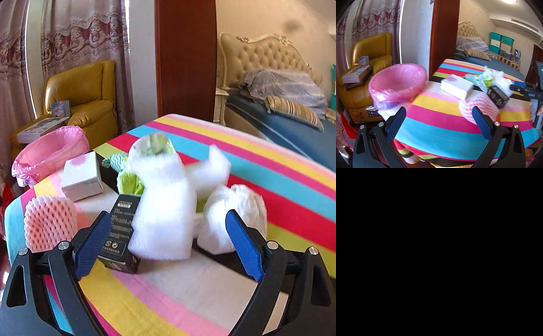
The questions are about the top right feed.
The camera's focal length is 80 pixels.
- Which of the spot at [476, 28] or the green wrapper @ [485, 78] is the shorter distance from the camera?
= green wrapper @ [485, 78]
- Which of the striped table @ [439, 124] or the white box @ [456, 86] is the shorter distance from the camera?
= striped table
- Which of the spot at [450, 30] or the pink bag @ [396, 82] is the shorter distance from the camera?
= pink bag @ [396, 82]
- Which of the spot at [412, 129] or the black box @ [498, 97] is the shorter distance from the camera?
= spot at [412, 129]
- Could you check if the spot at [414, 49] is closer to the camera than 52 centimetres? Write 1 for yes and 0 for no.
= 0
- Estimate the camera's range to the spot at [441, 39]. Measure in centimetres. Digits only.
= 65.2
